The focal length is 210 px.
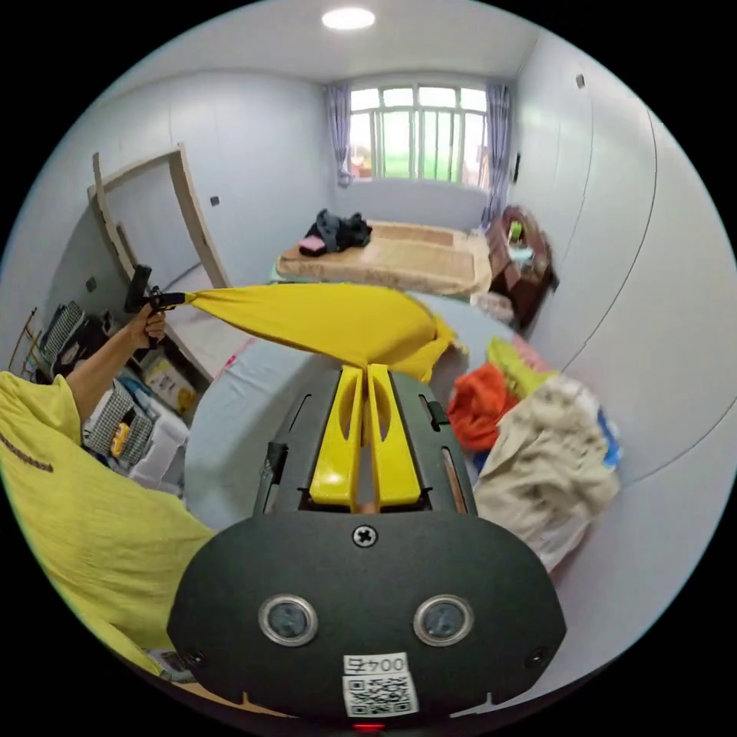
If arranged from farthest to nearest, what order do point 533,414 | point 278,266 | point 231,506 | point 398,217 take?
point 398,217
point 278,266
point 231,506
point 533,414

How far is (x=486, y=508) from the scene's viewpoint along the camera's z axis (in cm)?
29.7

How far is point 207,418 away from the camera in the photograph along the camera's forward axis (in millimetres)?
589

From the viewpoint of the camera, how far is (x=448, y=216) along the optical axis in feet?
8.379

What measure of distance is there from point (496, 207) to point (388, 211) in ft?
5.351

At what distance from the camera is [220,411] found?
1.977ft

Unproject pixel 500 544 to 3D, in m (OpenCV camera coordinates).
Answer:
(0.035, 0.046, 0.040)

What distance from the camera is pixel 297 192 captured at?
225.5 centimetres

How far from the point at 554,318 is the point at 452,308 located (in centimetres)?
57.7

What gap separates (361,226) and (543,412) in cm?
243.7

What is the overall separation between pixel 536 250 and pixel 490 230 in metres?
1.526

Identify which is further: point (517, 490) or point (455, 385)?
point (455, 385)

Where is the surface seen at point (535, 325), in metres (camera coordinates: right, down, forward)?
(0.993, -0.289, 1.045)

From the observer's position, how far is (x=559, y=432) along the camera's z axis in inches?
10.88

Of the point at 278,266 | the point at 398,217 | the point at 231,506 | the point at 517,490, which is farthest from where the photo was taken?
the point at 398,217

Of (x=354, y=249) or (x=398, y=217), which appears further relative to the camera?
(x=398, y=217)

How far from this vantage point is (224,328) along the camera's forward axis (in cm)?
211.9

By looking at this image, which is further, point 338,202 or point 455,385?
point 338,202

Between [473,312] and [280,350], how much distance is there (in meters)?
0.798

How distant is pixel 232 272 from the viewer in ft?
6.728

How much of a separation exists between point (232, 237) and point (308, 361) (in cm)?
231.7

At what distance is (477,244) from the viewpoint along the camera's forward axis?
6.558 ft

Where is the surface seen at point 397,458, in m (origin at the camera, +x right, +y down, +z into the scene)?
(0.009, 0.029, 0.070)
